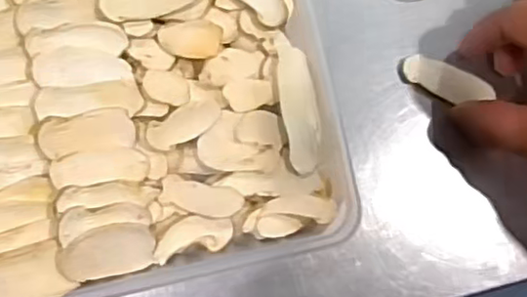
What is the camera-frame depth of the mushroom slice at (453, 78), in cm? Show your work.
Opposite edges: (403, 59), (493, 99)
Real size parallel to the image plane ~ 5.4 cm
Size in the image = sqrt((493 - 403)**2 + (99 - 59)**2) = 98 px
Focal length ~ 620 px
Depth = focal length * real size / size in the image = 620 * 5.4 / 98 = 34.2 cm
